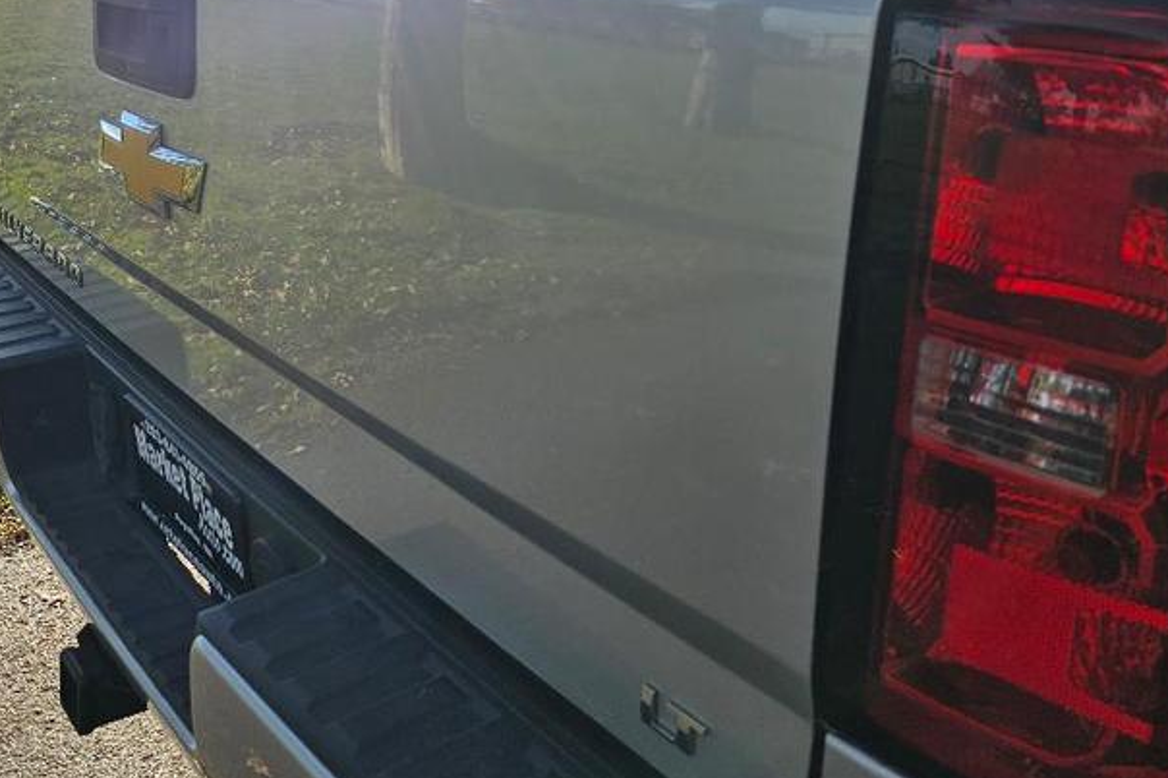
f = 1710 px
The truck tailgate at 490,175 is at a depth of 1.34 m.
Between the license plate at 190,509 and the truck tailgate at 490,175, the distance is 0.69 m.
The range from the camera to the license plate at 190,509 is 1.86 m.
